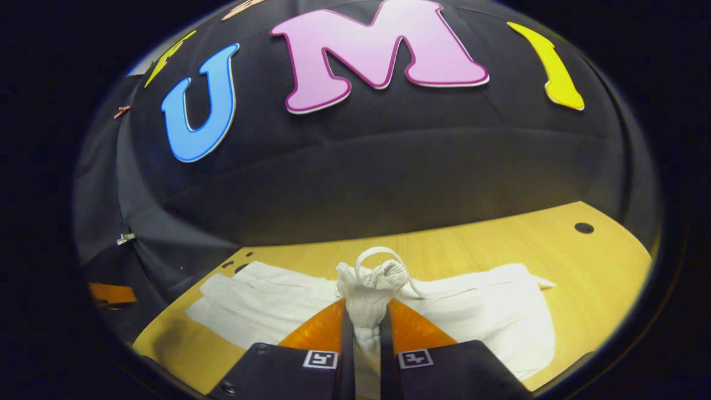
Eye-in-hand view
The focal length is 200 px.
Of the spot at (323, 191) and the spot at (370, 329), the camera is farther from the spot at (323, 191).
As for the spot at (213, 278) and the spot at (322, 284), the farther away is the spot at (213, 278).
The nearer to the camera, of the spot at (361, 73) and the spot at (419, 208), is the spot at (361, 73).
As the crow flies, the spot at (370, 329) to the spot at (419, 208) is thirty-six centimetres.
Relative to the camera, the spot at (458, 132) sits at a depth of thirty-two centimetres.
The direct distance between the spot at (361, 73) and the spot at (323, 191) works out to thirty centimetres.
